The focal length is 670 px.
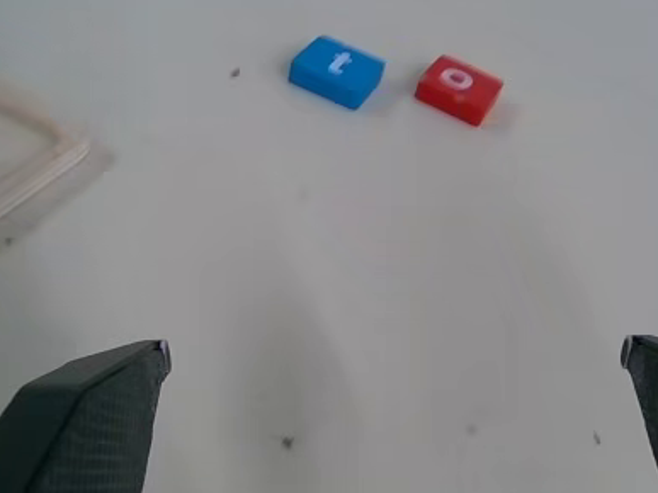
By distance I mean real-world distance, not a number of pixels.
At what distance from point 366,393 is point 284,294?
4.5 cm

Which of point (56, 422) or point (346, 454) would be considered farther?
point (346, 454)

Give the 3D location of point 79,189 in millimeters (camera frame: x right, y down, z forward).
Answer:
(-88, -20, 246)

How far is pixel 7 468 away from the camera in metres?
0.063

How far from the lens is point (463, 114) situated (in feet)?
1.007

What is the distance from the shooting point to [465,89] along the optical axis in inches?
12.19

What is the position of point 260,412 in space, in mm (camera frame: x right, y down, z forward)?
(-20, 48, 193)

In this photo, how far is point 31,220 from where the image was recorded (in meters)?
0.232

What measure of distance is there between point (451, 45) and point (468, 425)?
0.728ft

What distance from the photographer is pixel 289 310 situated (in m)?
0.221

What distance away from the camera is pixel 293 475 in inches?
7.05

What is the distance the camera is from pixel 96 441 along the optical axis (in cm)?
7.6

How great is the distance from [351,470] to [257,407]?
3.3 cm

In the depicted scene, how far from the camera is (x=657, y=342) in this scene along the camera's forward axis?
9.4 cm

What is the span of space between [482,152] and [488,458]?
5.98 inches

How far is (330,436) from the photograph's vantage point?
190mm

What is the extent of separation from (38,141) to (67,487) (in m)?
0.210

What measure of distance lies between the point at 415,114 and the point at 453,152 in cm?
2.7

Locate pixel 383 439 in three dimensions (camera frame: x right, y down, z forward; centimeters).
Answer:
(1.6, 5.6, 19.2)
